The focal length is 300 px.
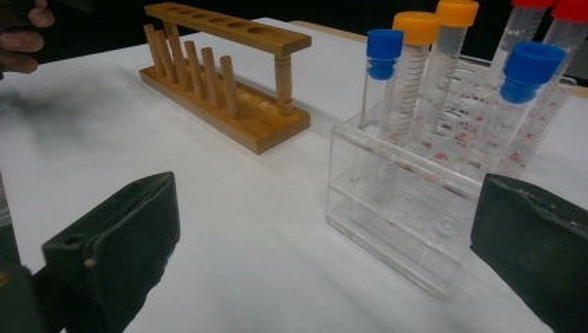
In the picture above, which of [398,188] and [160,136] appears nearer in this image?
[398,188]

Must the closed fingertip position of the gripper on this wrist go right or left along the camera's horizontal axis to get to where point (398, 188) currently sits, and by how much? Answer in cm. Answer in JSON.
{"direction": "right", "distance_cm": 4.2}

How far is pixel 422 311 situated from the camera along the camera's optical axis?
0.501 ft

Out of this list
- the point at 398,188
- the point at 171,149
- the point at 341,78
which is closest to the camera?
the point at 398,188

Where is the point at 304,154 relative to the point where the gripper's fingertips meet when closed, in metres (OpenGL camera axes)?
(0.001, 0.016, -0.149)

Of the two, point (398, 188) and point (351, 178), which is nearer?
point (398, 188)

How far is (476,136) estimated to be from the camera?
0.150 meters

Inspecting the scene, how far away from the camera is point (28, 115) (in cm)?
32.6

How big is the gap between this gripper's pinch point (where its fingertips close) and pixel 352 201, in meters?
0.068

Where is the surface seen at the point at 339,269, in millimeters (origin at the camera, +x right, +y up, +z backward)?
(26, -59, -172)

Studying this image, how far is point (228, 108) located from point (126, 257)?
0.224 m

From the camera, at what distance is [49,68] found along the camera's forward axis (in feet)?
1.455

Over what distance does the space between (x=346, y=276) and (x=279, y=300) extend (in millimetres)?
39

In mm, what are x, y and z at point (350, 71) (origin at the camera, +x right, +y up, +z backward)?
(77, 129, -411)

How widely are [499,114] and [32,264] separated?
26.0cm

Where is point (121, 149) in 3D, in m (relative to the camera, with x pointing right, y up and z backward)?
(-0.157, 0.015, -0.274)

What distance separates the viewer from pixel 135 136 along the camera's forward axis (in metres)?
0.289

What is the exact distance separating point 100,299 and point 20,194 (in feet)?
0.786

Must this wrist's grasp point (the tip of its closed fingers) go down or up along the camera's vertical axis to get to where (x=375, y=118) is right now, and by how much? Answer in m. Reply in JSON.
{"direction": "up", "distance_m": 0.031}

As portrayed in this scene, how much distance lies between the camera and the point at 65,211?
0.211m

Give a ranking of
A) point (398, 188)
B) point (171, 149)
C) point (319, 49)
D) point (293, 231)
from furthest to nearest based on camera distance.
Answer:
point (319, 49)
point (171, 149)
point (293, 231)
point (398, 188)

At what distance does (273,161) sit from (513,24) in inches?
7.40

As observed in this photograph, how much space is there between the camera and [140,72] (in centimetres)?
38.6

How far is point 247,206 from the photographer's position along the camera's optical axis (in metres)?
0.214

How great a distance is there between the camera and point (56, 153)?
27.0 cm

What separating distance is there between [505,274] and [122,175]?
256 millimetres

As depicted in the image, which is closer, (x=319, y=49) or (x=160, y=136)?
(x=160, y=136)
